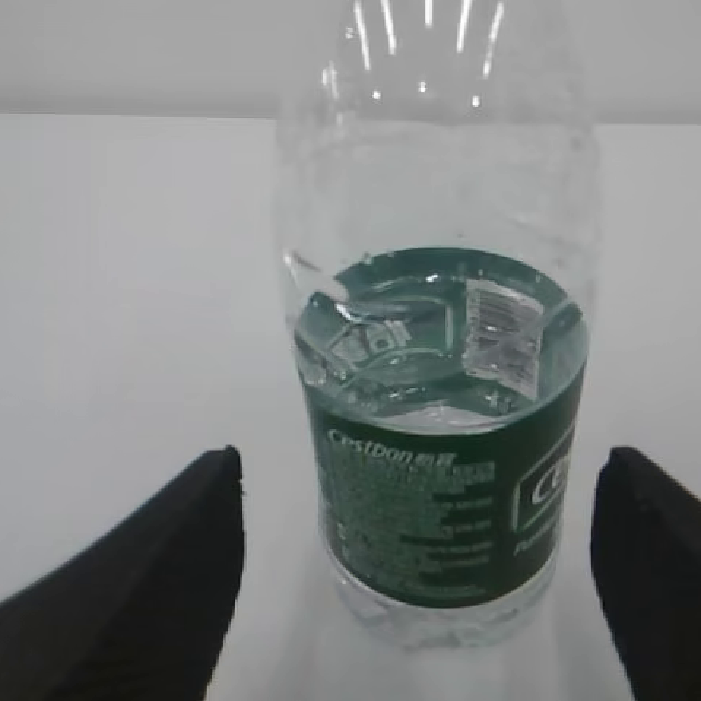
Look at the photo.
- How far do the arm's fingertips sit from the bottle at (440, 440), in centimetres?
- 0.7 cm
